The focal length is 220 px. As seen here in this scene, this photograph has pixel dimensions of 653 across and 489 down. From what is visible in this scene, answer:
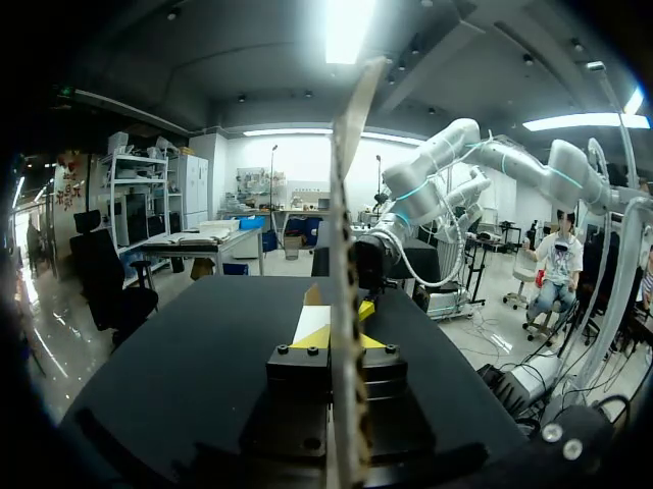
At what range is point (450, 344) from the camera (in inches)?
14.38

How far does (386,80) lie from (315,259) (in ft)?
11.89

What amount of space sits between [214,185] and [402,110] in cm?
435.9

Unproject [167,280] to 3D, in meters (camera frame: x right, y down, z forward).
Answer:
(-2.282, 0.392, 2.241)

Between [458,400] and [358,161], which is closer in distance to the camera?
[458,400]

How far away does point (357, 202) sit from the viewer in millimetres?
4649

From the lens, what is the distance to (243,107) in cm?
354.8

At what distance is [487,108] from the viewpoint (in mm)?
2873

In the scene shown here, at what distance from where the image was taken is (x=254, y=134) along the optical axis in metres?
4.17

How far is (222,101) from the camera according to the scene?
131.28 inches

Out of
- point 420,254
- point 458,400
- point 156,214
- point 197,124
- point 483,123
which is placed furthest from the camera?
point 483,123

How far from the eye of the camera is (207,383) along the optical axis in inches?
9.72

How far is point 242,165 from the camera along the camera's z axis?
4.31 m

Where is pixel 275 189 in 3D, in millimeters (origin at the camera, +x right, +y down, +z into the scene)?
(-1336, -1377, 4517)

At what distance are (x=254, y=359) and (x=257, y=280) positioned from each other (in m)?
0.38

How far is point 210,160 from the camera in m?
3.60

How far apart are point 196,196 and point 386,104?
156.08 inches

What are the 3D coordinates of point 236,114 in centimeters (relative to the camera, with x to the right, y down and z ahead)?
(-215.7, -296.9, 357.5)

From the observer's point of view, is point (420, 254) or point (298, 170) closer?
point (420, 254)

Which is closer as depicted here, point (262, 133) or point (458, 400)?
point (458, 400)

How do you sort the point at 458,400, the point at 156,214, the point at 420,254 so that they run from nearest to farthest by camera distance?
the point at 458,400 < the point at 420,254 < the point at 156,214

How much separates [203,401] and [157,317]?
31.7 cm

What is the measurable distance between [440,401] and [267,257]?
364.5cm
